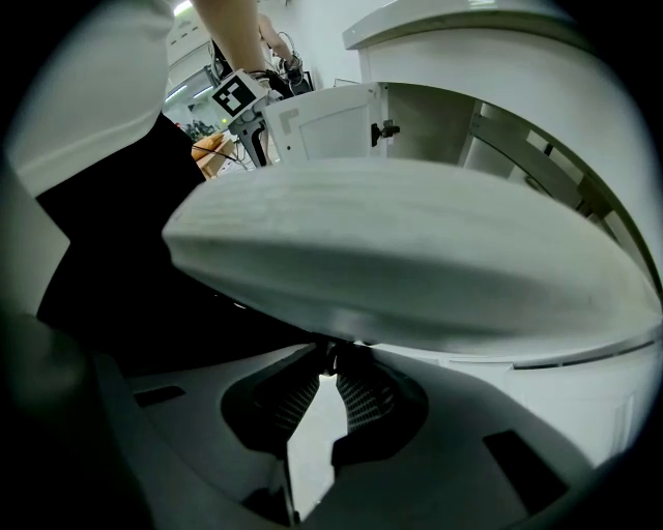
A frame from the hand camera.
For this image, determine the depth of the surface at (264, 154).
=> 27.7 cm
